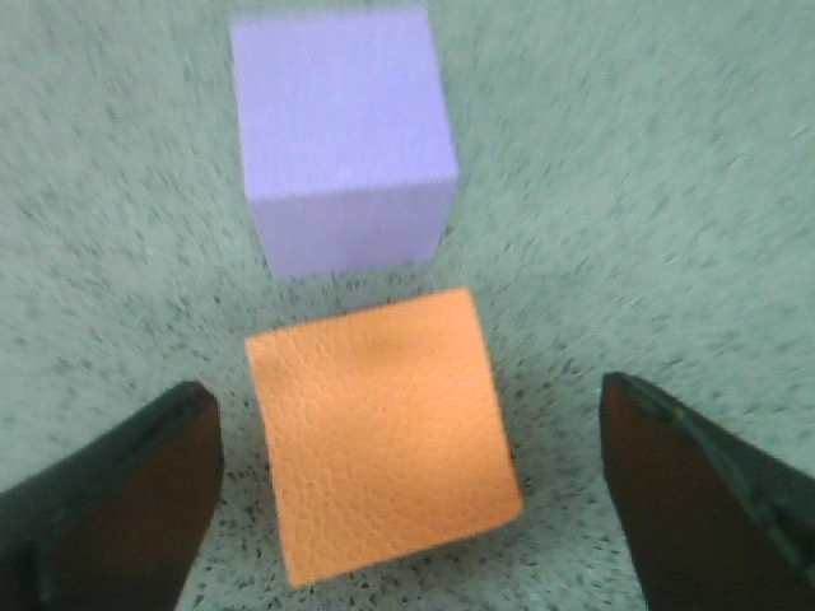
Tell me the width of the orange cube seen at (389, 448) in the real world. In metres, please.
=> Looks like 0.056 m.
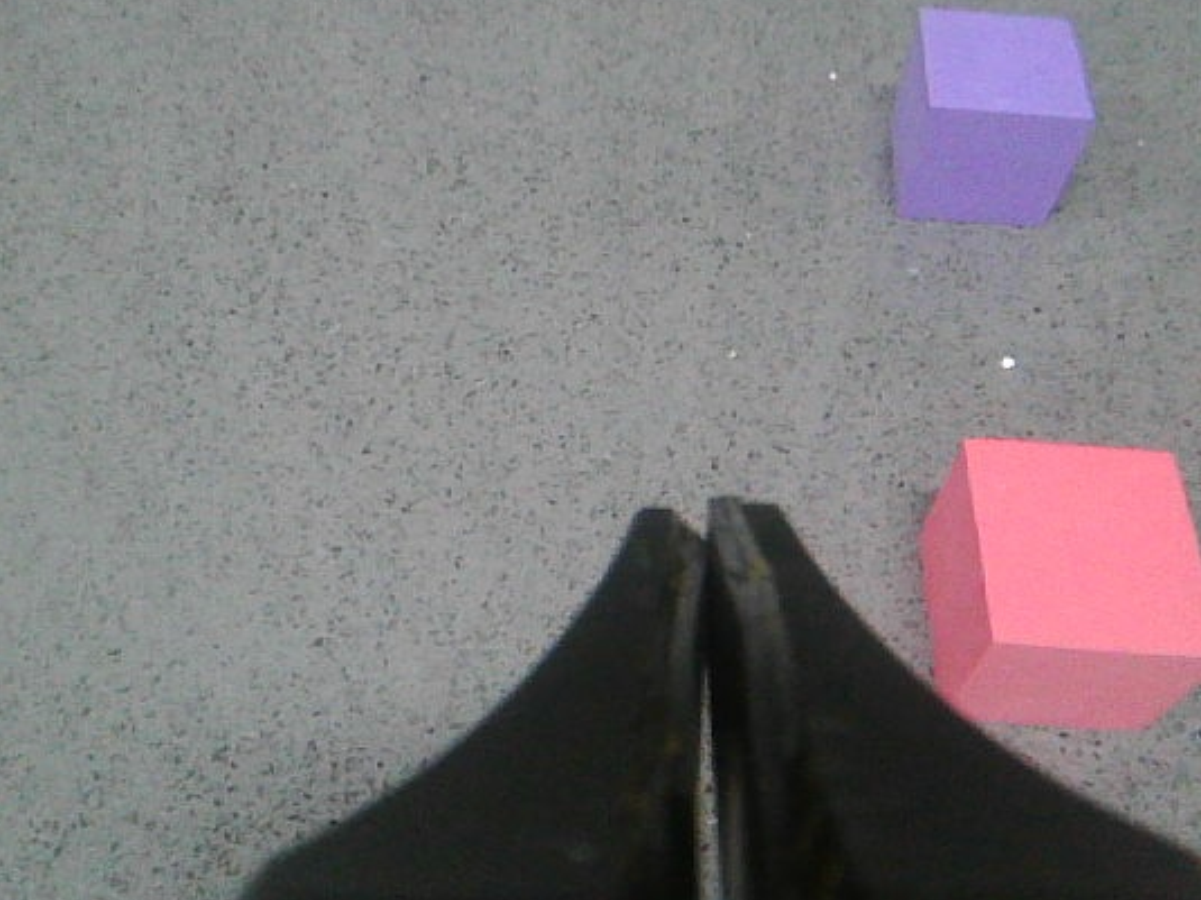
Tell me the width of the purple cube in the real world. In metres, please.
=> Looks like 0.078 m.
